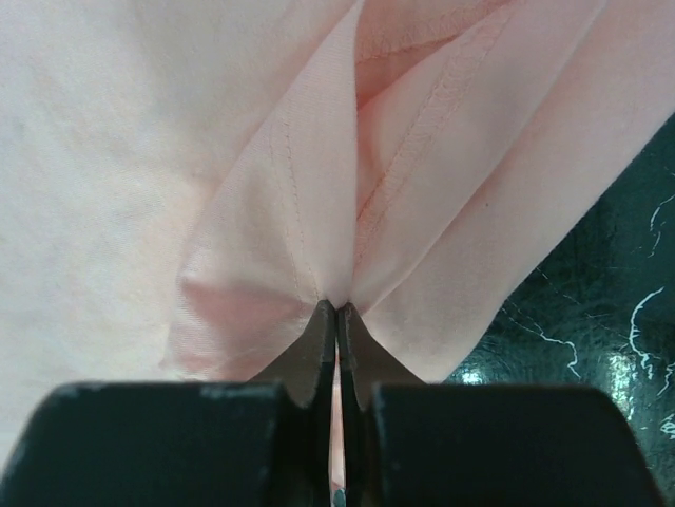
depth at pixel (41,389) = 20.4 cm
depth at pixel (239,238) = 14.0 cm
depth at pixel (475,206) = 13.0 cm
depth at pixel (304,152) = 12.4 cm
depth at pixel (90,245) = 15.8 cm
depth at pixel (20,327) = 18.6 cm
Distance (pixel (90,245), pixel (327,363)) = 12.0 cm
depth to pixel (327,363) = 8.9 cm
